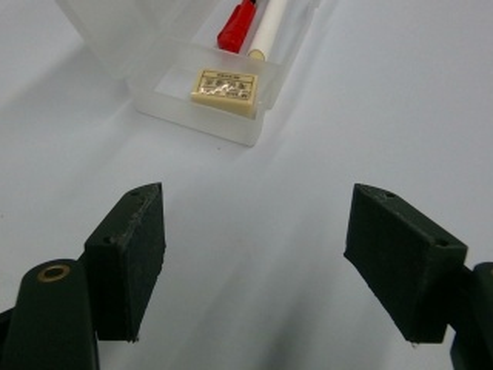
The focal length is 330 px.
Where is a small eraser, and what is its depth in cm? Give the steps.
Position in the image: (224, 90)
Endpoints: (193, 88), (255, 96)
Size in pixels = sqrt((255 - 193)**2 + (96 - 88)**2) = 63 px
Real size ~ 3.2 cm
Distance from the camera = focal length * real size / size in pixels = 330 * 3.2 / 63 = 16.8 cm
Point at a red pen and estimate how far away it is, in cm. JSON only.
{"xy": [231, 36], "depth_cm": 20.0}
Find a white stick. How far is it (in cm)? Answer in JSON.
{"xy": [270, 23], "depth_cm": 20.5}
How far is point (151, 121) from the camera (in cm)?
17.8
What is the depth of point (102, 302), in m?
0.069
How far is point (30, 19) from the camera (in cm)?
22.9
